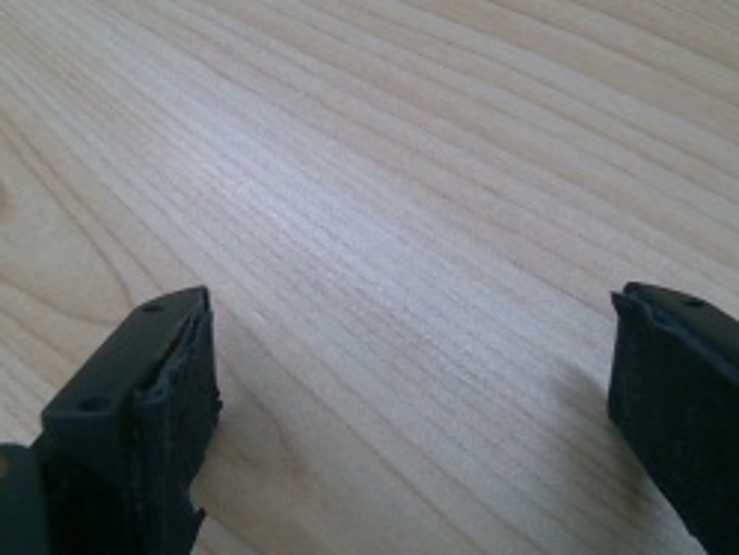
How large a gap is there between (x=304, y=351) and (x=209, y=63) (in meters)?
0.077

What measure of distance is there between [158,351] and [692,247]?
10.3 cm

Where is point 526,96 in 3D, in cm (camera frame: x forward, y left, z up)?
(14.6, -3.5, 4.1)

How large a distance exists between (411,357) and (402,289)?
14 millimetres

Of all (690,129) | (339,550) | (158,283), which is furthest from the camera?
(690,129)

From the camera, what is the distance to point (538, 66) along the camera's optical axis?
0.494ft

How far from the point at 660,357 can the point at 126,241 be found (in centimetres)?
9.6

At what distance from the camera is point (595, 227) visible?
128mm

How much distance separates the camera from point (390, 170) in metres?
0.135

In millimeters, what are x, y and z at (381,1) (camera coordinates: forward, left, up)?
(162, -3, 69)

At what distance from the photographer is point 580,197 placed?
0.432 ft

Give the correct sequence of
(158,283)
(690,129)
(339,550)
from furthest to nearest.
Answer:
(690,129), (158,283), (339,550)

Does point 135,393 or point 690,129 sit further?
point 690,129

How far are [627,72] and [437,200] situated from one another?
5.9 cm

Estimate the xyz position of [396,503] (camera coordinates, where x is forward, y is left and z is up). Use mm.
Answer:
(101, -4, -36)

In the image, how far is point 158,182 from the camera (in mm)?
132

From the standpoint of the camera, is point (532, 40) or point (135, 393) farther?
point (532, 40)

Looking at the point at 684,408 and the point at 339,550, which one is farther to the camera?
the point at 339,550

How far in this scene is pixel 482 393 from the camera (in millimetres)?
111

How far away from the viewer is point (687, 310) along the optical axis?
0.267ft

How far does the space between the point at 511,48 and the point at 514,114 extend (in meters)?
0.021

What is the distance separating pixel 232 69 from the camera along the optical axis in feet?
0.490

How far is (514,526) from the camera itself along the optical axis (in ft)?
0.328
